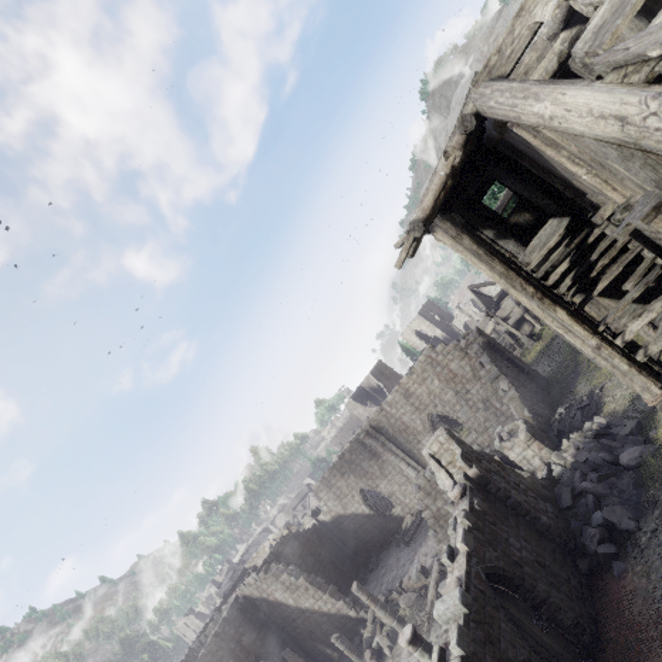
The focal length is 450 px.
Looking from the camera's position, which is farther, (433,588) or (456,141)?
(433,588)

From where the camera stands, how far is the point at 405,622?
800 inches

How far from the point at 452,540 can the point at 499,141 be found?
32.4 feet

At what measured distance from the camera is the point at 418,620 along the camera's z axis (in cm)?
1947

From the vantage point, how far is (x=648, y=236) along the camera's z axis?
379 inches

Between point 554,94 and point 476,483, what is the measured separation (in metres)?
11.2

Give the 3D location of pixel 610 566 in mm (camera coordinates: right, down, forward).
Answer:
(7899, 6725, 12859)

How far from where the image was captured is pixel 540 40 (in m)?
11.6

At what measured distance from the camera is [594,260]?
40.5 ft

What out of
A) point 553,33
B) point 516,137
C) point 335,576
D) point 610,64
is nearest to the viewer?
point 610,64

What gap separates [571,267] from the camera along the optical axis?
1252 centimetres

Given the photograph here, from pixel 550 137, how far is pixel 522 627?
34.2ft

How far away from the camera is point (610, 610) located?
458 inches

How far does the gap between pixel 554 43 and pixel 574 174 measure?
4.68 meters

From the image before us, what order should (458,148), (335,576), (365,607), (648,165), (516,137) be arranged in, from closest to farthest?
1. (648,165)
2. (458,148)
3. (516,137)
4. (365,607)
5. (335,576)

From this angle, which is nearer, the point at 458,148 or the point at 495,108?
the point at 495,108

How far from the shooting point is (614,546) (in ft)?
42.2

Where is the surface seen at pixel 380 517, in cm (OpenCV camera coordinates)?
(370, 1435, 3381)

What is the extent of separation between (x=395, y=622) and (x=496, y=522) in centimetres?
1104

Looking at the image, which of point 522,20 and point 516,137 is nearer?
point 522,20

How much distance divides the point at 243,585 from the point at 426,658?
18947 millimetres

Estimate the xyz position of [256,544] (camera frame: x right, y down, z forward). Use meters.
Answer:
(-12.30, 35.36, 71.35)

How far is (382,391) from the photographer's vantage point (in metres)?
66.7
